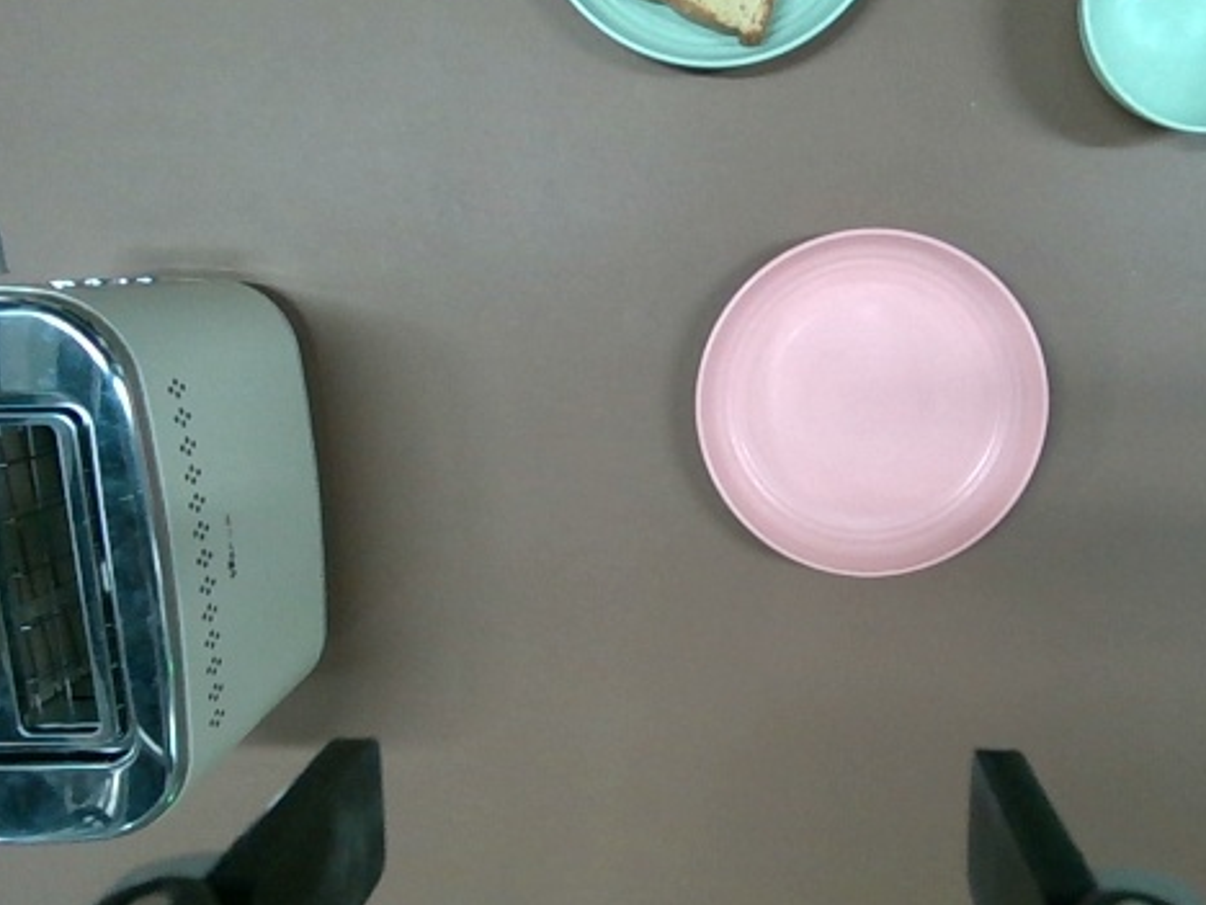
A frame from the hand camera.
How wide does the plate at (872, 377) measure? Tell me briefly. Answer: Somewhere near 200 mm.
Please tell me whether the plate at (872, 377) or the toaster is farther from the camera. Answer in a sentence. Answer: The plate lies farther out.
